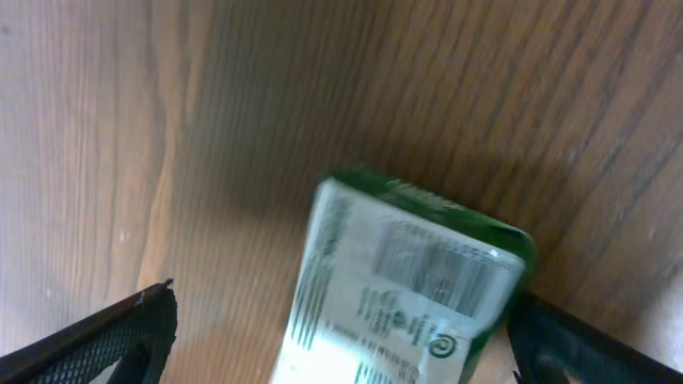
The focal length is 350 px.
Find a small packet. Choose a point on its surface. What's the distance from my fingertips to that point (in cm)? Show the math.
Where the fingertips would meet: pixel (337, 317), depth: about 9.5 cm
Small packet: pixel (416, 266), depth: about 8.0 cm
Forward = object depth - fingertip depth = 8.0 - 9.5 = -1.5 cm
Right of the fingertips: about 1.8 cm
Down from the fingertips: about -1.7 cm
Total distance = sqrt(forward^2 + right^2 + down^2) = sqrt((-1.5)^2 + 1.8^2 + (-1.7)^2) = 2.9 cm
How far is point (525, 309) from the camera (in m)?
0.088
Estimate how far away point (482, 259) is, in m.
0.076
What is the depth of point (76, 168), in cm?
20.5
